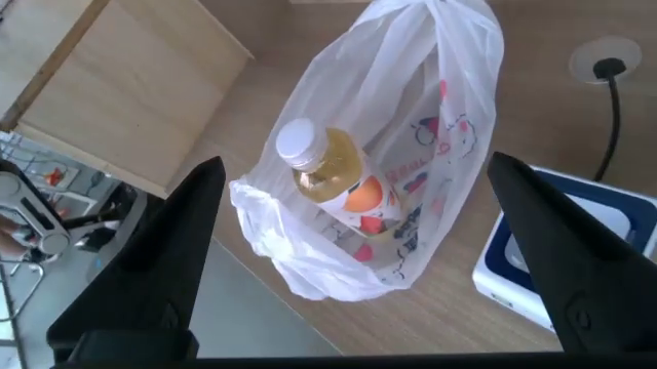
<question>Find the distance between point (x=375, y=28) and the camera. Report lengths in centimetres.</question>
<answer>Maybe 39.9 cm.</answer>
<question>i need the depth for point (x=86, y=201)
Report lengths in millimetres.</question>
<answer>Approximately 2205 mm.</answer>
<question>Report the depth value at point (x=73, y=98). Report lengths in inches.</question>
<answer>That's 20.8 in.</answer>
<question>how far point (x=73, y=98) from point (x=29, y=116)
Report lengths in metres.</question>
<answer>Looks like 0.063 m.</answer>
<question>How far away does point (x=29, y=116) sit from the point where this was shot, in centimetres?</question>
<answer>Its depth is about 49.6 cm.</answer>
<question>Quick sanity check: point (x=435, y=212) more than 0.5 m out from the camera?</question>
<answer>Nope</answer>
